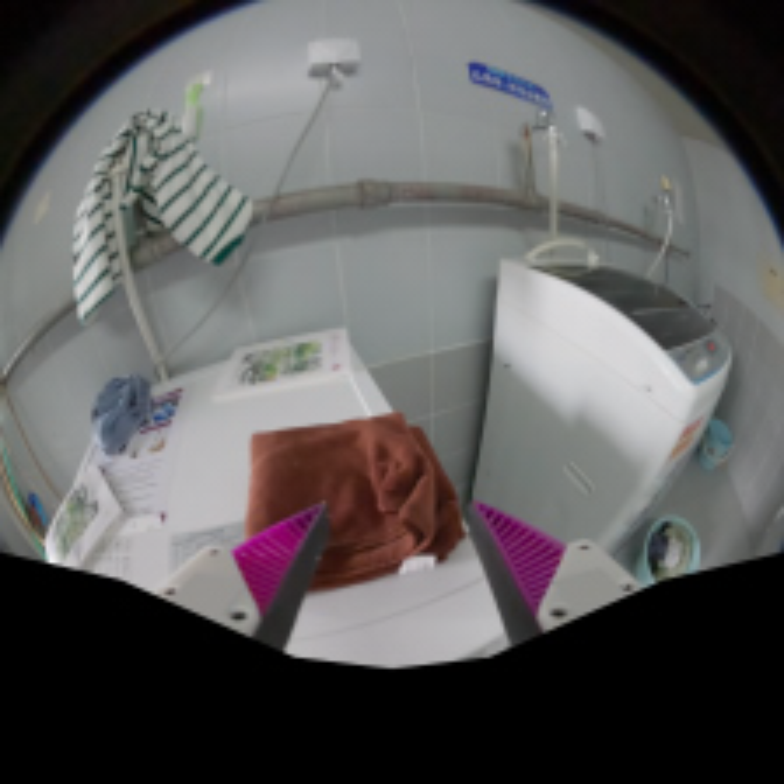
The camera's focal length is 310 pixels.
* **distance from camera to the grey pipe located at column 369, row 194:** 43 centimeters.
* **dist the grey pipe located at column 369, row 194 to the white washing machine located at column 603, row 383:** 49 centimeters.
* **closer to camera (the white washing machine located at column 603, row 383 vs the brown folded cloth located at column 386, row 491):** The brown folded cloth.
